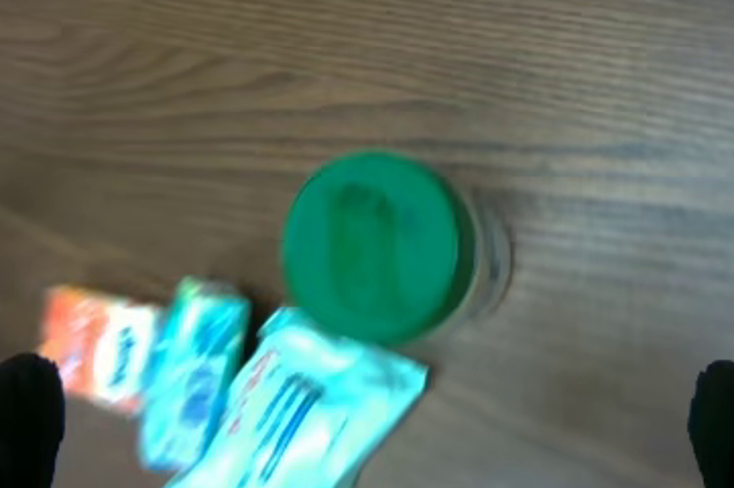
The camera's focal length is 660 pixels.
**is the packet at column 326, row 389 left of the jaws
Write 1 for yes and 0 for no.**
1

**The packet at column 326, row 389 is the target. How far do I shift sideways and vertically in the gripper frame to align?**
left 24 mm and down 137 mm

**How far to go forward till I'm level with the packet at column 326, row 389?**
140 mm

